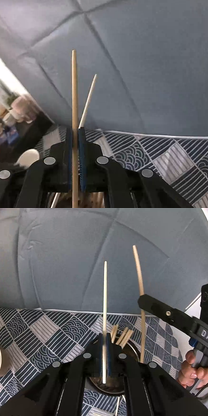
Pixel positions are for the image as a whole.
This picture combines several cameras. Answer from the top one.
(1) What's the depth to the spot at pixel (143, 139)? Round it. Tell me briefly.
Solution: Somewhere near 37 centimetres.
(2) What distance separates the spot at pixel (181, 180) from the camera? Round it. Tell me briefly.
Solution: Close to 25 centimetres.
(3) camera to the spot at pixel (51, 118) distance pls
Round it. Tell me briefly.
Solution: The depth is 57 centimetres.
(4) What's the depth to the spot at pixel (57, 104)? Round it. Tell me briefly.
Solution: 45 centimetres.
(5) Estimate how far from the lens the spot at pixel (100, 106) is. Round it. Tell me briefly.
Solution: I'd say 35 centimetres.
